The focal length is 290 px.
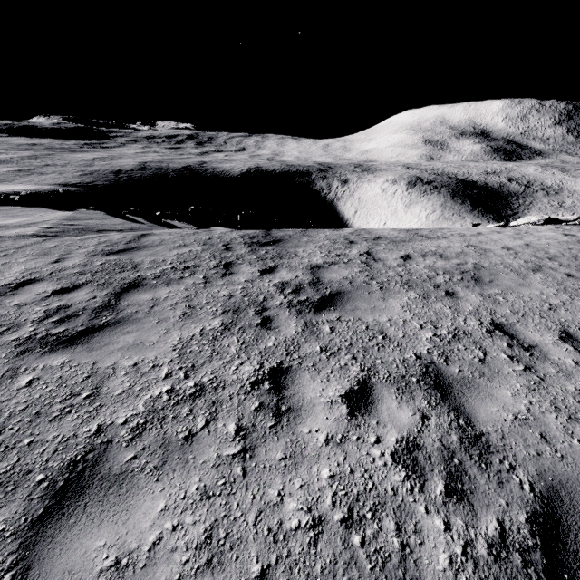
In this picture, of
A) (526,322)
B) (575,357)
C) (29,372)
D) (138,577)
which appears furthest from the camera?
(526,322)

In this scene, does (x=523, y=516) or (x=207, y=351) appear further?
(x=207, y=351)

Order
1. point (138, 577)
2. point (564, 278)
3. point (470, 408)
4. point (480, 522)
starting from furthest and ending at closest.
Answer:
1. point (564, 278)
2. point (470, 408)
3. point (480, 522)
4. point (138, 577)

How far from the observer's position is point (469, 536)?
2307mm

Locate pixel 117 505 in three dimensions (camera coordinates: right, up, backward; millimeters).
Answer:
(-1429, -1782, -2400)

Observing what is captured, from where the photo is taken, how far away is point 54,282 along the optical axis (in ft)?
19.7

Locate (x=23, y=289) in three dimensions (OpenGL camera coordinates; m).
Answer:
(-5.22, 0.01, -5.68)

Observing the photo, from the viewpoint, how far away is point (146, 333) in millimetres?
4535

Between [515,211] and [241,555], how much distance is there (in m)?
90.2

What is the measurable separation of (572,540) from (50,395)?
17.1 ft

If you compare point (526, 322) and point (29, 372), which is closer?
point (29, 372)

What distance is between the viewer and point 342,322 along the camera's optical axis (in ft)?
16.7

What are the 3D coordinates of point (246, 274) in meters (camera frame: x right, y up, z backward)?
(-1.01, 0.37, -6.80)

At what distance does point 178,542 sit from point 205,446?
0.79m

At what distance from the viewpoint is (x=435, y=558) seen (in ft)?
7.13

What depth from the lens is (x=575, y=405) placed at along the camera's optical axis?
3584mm

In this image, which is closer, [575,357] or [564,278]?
[575,357]

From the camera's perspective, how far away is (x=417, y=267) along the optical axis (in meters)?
7.64

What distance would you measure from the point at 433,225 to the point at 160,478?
73791 mm

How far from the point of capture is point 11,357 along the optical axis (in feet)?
12.9

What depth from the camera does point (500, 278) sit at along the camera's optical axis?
23.7 ft

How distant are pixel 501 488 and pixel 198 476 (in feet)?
9.09

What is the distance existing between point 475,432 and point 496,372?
1.30 metres
